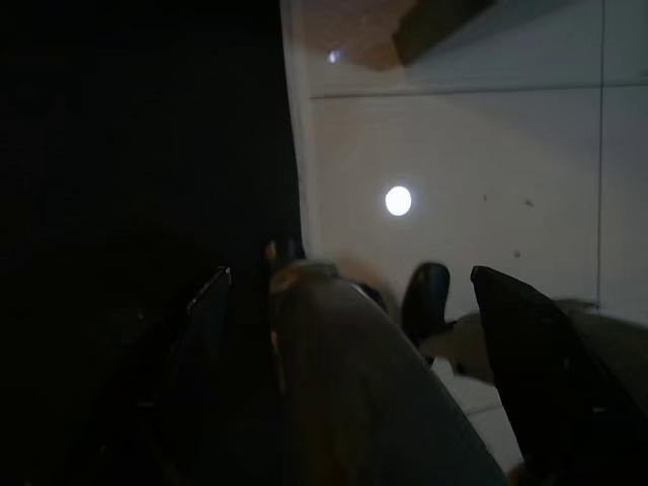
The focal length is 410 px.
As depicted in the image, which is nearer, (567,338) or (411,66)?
(567,338)

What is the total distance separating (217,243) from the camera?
626 mm

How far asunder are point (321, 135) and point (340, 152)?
0.134ft

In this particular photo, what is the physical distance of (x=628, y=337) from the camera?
0.147m

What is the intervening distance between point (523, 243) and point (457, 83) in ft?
1.047

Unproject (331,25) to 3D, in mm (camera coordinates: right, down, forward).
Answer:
(4, -328, 625)

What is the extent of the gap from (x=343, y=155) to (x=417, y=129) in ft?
0.434

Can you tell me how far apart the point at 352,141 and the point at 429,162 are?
0.452ft

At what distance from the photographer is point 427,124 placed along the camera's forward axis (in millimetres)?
678

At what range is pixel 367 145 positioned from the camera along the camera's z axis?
0.662m

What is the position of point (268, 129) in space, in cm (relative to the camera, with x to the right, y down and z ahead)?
(-9.0, -16.7, 61.4)

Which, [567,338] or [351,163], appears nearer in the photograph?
[567,338]

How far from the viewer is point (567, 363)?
0.252ft

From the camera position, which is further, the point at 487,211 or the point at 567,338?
the point at 487,211

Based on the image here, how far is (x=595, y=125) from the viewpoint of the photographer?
0.759m

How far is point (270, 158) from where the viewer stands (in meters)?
0.621

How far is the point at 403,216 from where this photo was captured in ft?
2.273

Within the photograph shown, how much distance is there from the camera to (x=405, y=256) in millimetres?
705

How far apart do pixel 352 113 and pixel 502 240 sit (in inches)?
14.26

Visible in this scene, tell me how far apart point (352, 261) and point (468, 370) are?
0.811ft

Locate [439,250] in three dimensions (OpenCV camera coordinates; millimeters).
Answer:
(195, 18, 721)
